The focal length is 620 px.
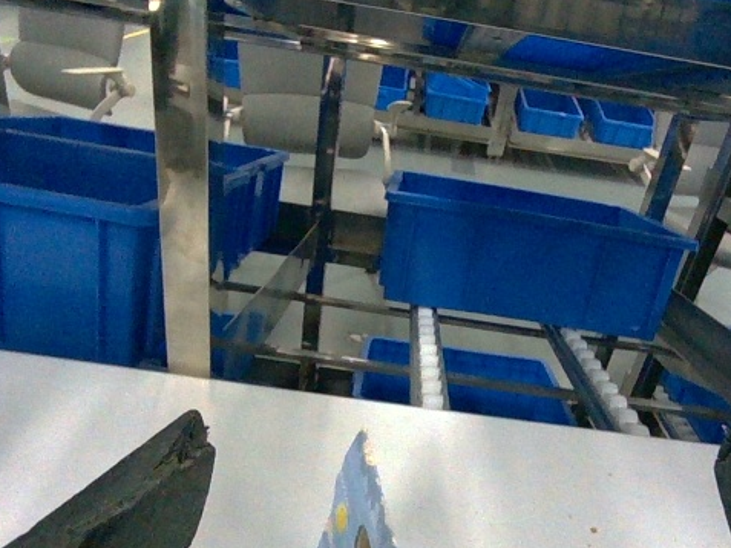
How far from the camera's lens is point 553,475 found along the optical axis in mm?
481

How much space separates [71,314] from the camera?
0.598m

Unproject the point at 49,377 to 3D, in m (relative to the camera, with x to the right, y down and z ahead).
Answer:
(-0.259, 0.086, 0.516)

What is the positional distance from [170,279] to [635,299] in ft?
2.353

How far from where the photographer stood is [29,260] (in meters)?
0.584

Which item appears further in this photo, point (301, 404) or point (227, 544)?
point (301, 404)

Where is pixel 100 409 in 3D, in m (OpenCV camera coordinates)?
(-0.210, 0.108, 0.493)

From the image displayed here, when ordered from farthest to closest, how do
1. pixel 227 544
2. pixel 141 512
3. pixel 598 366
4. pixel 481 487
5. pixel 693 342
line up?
pixel 693 342
pixel 598 366
pixel 481 487
pixel 227 544
pixel 141 512

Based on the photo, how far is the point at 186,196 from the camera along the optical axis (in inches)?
18.24

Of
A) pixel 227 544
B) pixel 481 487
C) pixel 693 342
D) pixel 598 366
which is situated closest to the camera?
pixel 227 544

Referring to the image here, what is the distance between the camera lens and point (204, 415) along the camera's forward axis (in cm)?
49.9

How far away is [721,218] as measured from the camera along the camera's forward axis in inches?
44.63

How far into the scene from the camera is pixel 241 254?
0.983 metres

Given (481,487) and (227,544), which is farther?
(481,487)

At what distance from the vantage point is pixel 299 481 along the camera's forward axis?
0.448 meters

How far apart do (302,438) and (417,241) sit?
0.483m

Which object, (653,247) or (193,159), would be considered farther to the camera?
(653,247)

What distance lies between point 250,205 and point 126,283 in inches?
15.80

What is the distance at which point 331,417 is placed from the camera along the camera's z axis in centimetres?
51.3

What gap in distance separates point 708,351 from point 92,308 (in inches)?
34.86

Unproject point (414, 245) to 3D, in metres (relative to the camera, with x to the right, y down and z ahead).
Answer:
(0.071, -0.042, 0.921)

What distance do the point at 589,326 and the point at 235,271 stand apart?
56.7cm

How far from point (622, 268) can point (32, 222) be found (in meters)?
0.768
